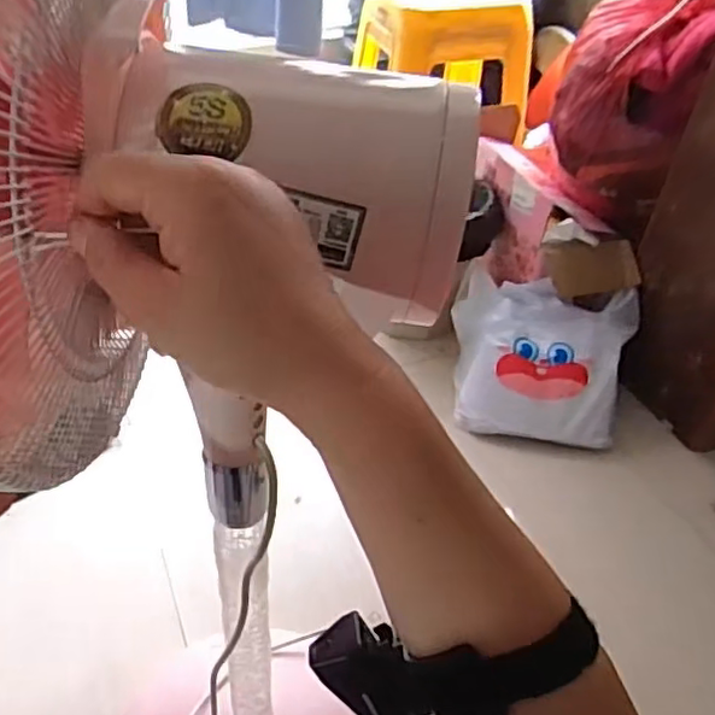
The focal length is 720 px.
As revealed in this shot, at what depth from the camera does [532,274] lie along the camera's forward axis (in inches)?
59.02

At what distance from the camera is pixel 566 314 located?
4.868 feet

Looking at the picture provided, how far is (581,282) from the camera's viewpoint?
1.525 meters

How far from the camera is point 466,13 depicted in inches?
65.60

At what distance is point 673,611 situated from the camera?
1.377m

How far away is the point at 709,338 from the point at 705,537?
13.98 inches

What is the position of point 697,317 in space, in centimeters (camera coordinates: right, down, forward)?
(60.2, -5.9, 138.2)

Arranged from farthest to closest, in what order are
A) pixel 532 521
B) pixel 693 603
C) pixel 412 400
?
pixel 532 521, pixel 693 603, pixel 412 400

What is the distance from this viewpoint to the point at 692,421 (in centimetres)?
147.4

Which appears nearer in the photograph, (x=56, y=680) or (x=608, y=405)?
(x=56, y=680)

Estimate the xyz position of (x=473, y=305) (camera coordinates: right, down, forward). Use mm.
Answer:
(224, -93, 1495)

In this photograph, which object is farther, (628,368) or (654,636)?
(628,368)

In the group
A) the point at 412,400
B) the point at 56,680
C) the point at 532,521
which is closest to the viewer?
the point at 412,400

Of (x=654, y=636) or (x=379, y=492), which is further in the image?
(x=654, y=636)

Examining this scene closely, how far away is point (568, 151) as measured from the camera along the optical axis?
148.1 centimetres

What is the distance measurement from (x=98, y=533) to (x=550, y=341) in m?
0.913

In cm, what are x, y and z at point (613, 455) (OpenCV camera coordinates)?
(49.1, 20.0, 144.4)

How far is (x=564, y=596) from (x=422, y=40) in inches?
62.25

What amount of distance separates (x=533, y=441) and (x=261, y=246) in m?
1.302

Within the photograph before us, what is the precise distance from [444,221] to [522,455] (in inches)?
47.93

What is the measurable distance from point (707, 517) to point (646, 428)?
0.663ft

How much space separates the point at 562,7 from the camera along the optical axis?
7.959 feet

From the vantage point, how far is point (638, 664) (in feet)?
4.694
